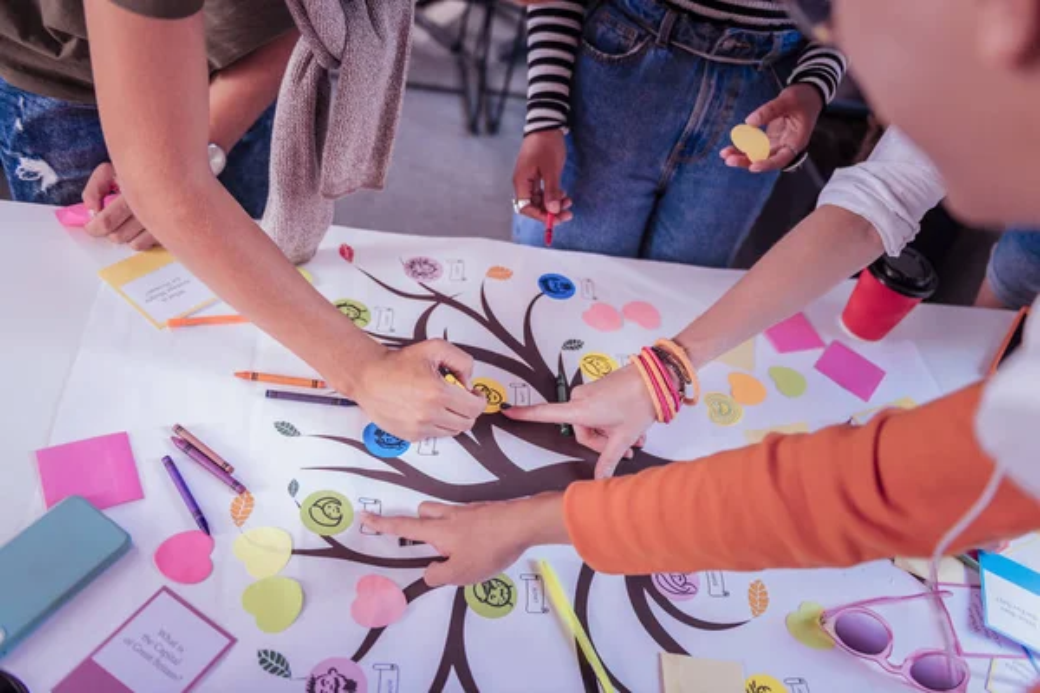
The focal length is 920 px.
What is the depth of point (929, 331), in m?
1.024
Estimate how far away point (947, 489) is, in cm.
57.3
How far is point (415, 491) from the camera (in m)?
0.790
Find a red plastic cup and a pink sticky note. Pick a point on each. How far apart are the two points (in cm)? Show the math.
Red plastic cup: pixel (888, 295), depth ≈ 96.2 cm
Pink sticky note: pixel (91, 472), depth ≈ 74.6 cm
Difference in the image plane ≈ 74.6 cm
Depth difference = 96.2 - 74.6 = 21.6 cm
Total distance = √(difference in the image plane² + depth difference²) = √(74.6² + 21.6²) = 77.7 cm
